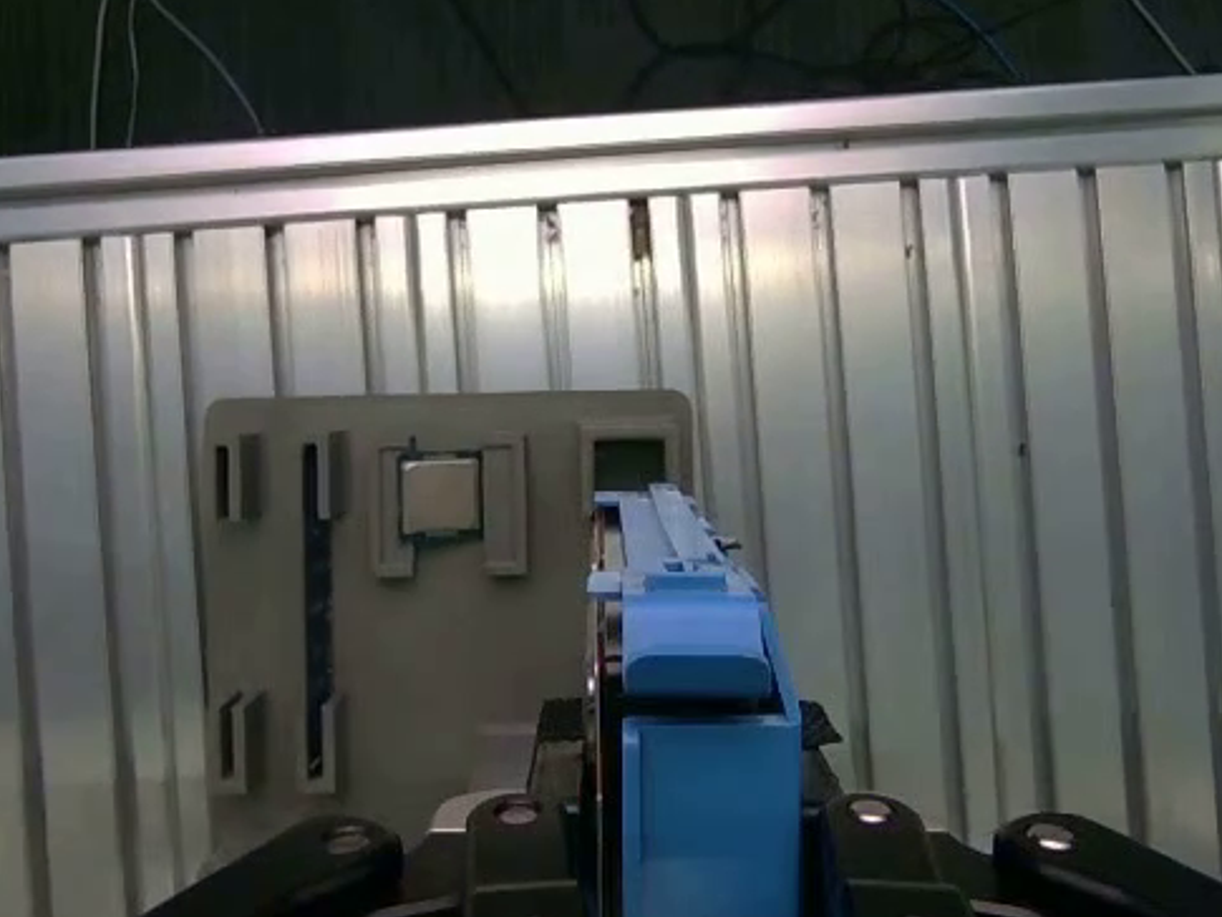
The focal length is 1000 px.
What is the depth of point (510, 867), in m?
0.098
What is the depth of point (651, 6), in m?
1.289
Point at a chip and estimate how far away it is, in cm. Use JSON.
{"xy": [444, 492], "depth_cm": 41.7}
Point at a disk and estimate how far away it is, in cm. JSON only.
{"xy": [691, 757], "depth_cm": 11.5}
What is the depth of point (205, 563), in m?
0.425
